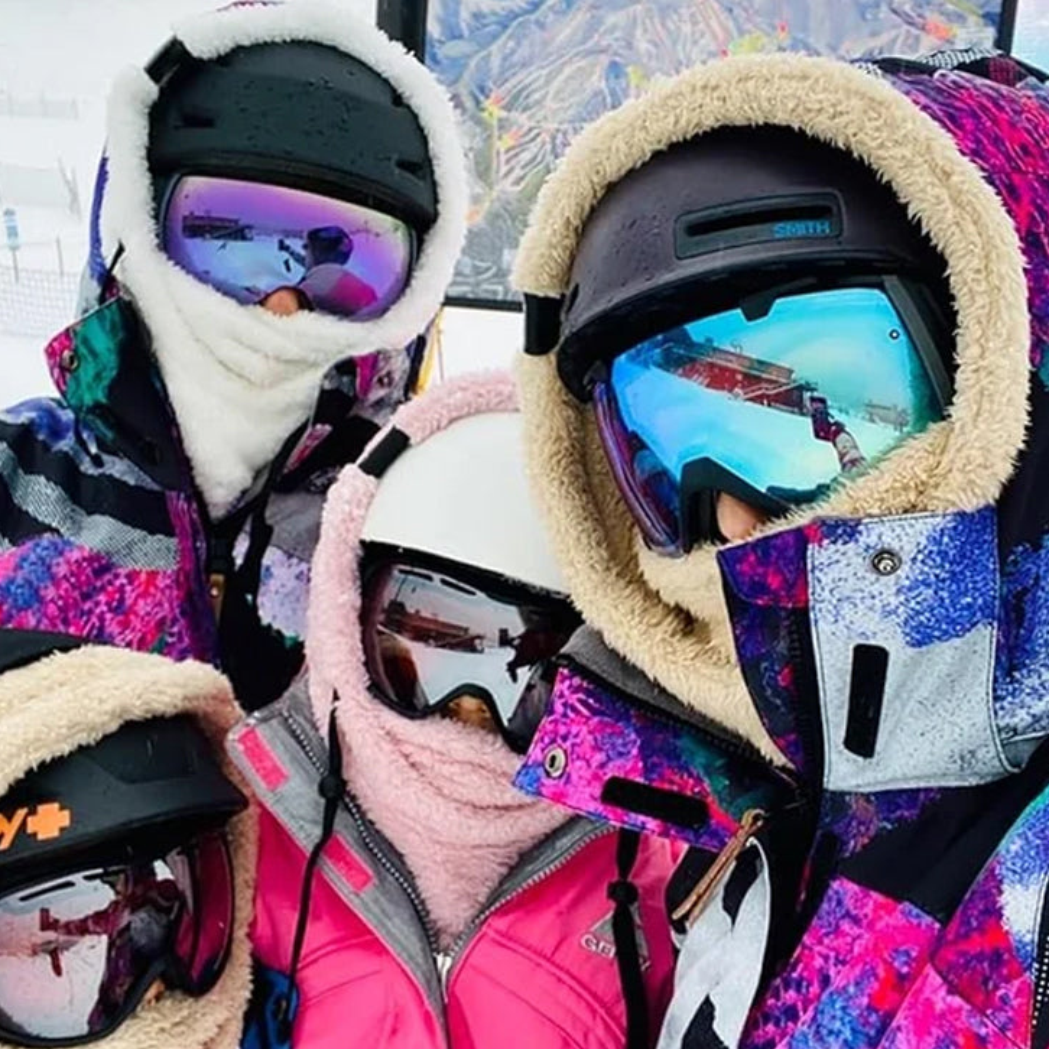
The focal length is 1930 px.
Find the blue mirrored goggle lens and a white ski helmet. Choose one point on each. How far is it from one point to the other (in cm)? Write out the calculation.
Blue mirrored goggle lens: pixel (762, 400), depth ≈ 102.9 cm
White ski helmet: pixel (464, 493), depth ≈ 134.4 cm
Offset across the image ≈ 17.8 cm
Depth offset = 134.4 − 102.9 = 31.5 cm
Straight-line distance = √(offset across the image² + depth offset²) = √(17.8² + 31.5²) = 36.2 cm
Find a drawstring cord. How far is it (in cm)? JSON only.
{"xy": [327, 825], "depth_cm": 129.3}
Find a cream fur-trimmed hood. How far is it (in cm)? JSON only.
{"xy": [913, 471], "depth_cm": 97.0}
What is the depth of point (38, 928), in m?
1.167
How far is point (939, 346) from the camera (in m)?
0.993
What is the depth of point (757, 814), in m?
1.112
